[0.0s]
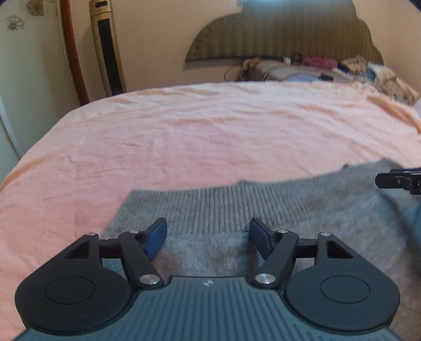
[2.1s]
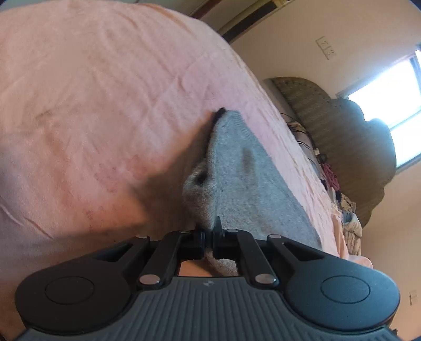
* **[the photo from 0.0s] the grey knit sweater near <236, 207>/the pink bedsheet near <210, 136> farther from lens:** the pink bedsheet
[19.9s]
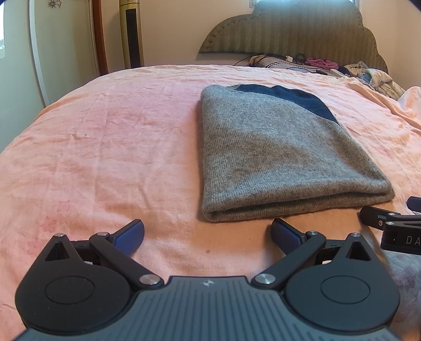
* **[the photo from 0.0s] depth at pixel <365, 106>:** 41.2cm
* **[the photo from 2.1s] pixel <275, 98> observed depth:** 137.6cm
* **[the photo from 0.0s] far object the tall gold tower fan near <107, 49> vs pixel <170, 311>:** the tall gold tower fan near <107, 49>
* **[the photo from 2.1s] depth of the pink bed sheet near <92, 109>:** 14.1cm
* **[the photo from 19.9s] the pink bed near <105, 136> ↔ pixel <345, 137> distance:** 32.0cm
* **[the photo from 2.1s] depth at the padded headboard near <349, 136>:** 132.4cm
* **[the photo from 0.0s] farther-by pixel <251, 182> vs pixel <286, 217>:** 4.3cm
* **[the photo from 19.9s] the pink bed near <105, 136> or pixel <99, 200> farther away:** the pink bed near <105, 136>
